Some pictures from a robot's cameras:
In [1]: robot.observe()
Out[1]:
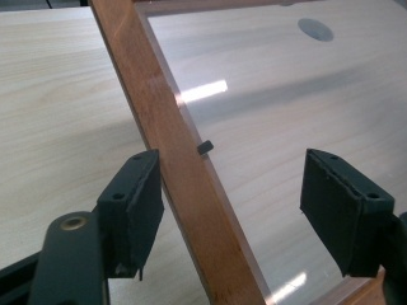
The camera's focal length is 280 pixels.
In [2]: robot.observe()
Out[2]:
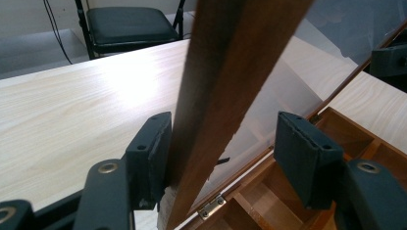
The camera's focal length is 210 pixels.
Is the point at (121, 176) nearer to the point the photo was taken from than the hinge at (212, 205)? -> yes
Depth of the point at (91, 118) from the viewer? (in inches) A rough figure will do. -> ~11 inches
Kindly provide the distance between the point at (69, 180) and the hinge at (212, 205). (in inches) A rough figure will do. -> ~6 inches
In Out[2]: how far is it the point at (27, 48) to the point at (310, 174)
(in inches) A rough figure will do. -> ~74 inches
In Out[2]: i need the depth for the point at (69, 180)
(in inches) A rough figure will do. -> ~9 inches
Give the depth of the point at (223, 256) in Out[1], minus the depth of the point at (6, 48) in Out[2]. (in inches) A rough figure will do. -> -51 inches
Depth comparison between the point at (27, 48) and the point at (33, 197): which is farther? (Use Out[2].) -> the point at (27, 48)
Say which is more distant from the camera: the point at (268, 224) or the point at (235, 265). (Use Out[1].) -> the point at (268, 224)
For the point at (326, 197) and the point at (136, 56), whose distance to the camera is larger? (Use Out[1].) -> the point at (136, 56)
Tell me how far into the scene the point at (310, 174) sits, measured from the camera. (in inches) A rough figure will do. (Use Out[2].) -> ~3 inches
